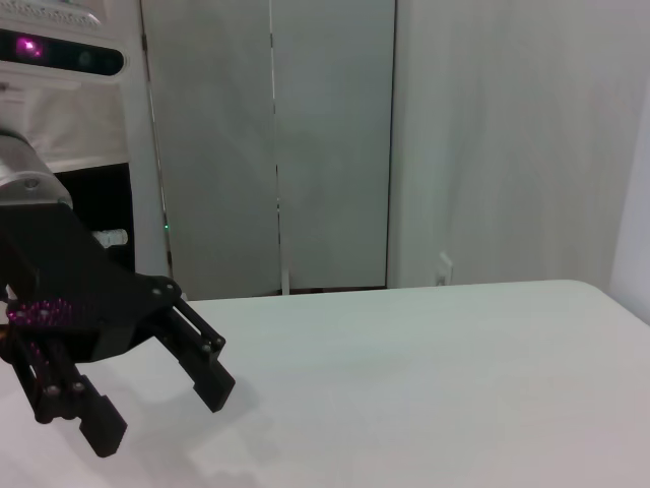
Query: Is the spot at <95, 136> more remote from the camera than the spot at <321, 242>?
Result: No
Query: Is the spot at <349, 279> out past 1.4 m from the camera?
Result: Yes
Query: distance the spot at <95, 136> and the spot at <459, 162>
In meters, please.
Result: Approximately 0.80 m
